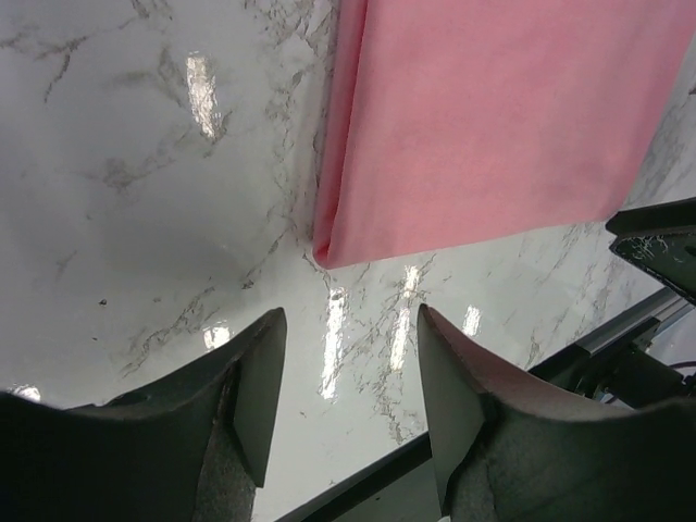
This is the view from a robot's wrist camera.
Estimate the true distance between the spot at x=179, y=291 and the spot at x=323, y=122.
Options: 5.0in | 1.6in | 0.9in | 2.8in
2.8in
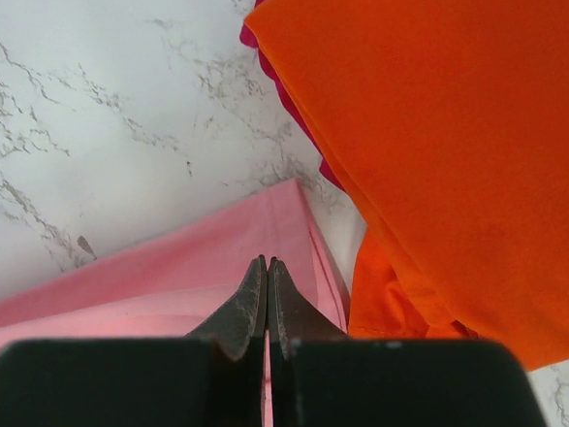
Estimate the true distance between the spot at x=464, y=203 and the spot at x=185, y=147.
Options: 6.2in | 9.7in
6.2in
